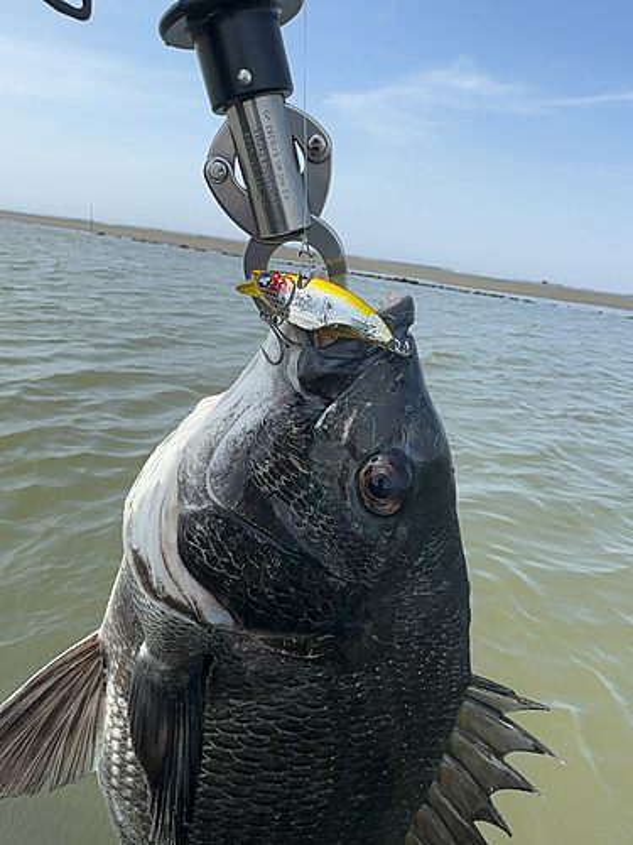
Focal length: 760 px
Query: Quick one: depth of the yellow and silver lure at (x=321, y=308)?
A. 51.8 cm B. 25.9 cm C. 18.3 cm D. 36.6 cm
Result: B
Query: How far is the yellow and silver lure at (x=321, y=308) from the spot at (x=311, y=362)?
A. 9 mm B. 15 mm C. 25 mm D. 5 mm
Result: C
